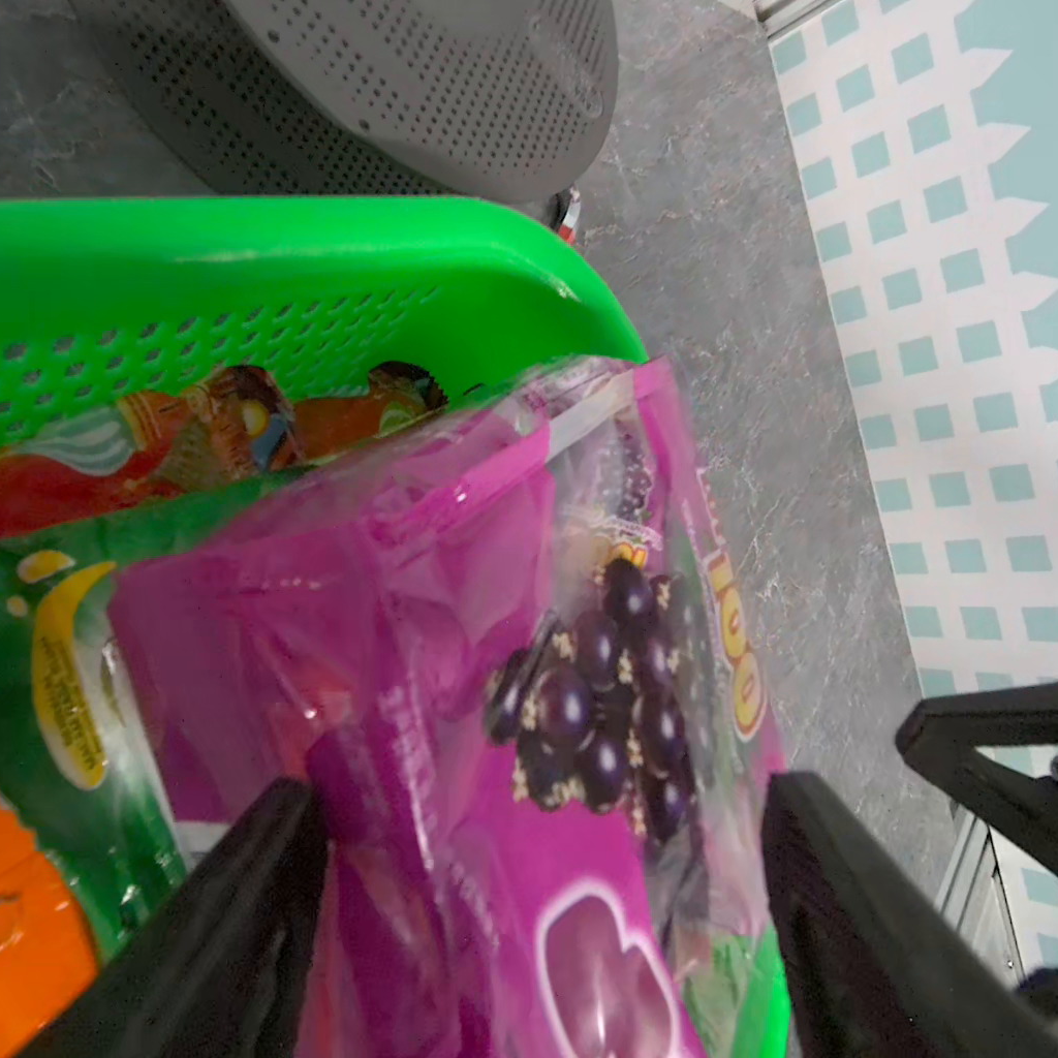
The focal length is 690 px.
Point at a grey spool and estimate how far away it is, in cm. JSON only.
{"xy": [341, 0], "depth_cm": 20.0}
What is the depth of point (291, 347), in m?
0.177
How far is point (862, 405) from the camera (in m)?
0.664
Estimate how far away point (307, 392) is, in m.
0.210
